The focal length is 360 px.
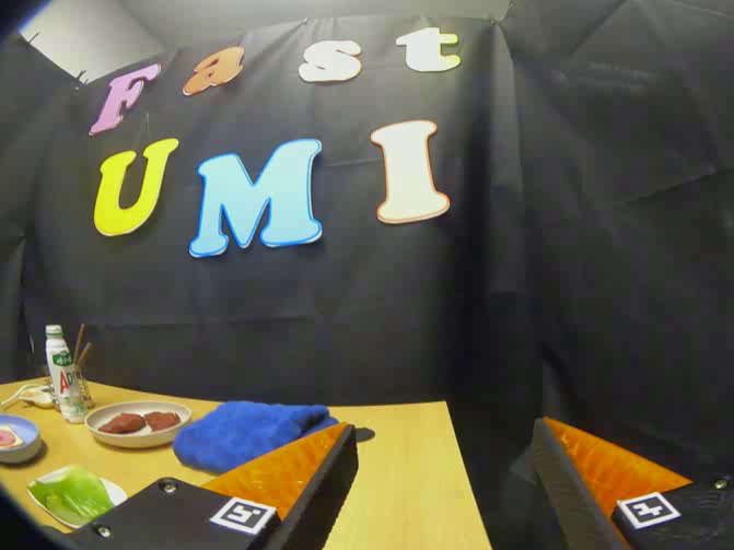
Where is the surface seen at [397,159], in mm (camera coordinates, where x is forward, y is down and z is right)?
(657, -256, 50)

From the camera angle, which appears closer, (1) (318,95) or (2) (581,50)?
(2) (581,50)

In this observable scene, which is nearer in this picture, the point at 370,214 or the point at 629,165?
the point at 629,165

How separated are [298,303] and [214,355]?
22.6 cm

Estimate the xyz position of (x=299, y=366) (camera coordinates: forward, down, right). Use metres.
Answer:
(0.656, 0.196, -0.135)

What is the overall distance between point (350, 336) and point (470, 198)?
0.374 m

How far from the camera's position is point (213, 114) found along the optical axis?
711mm

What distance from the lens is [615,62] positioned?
1.368 ft

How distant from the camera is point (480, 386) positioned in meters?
0.655

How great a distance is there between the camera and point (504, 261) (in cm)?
63.4

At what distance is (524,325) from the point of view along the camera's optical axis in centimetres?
61.9

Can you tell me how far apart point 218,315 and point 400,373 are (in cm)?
38.3

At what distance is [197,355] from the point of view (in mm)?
677

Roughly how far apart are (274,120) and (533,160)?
0.542 m

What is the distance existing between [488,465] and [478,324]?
1.178 ft

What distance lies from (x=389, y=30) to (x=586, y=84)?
457 millimetres

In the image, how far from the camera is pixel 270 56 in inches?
27.65

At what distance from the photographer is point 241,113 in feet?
2.305

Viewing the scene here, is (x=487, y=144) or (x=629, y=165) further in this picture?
(x=487, y=144)

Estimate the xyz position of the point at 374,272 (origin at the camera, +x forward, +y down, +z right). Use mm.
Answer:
(653, -5, 13)

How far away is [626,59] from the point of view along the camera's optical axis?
39.9cm
